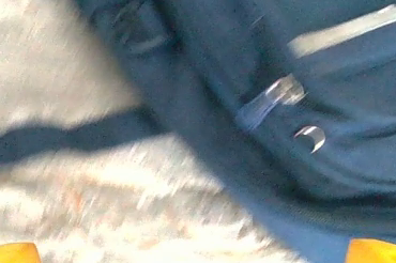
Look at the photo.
1. What's the along-axis gap between the gripper tips and the loose strap near x=31, y=144?
a) 25.6 centimeters
b) 15.6 centimeters
c) 68.8 centimeters
d) 42.0 centimeters
b
2. side-to-side offset of the loose strap near x=31, y=144 from fingertips
a) 9.6 centimeters left
b) 9.6 centimeters right
a
